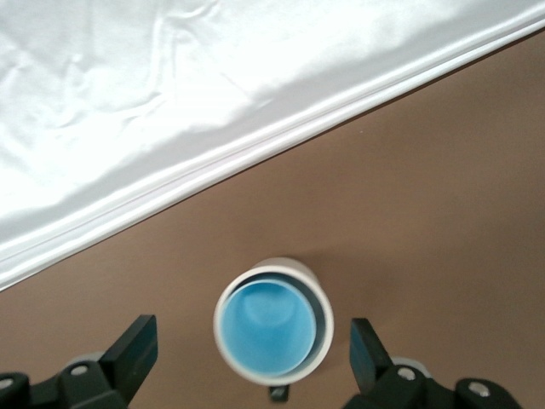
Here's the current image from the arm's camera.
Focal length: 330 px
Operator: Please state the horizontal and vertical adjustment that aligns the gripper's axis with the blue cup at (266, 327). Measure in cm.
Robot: The in-plane displacement from the gripper axis to the blue cup at (266, 327) amounts to 0.2 cm to the right and 6.1 cm down.
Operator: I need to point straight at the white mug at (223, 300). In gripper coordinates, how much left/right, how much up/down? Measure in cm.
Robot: The sideways and vertical offset from the gripper's axis to the white mug at (223, 300) is 3.2 cm to the left and 2.1 cm down.
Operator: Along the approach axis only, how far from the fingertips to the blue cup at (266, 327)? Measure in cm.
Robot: Roughly 13.7 cm ahead of the tips.
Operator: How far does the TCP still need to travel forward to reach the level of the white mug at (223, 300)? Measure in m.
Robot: I'd say 0.100 m.
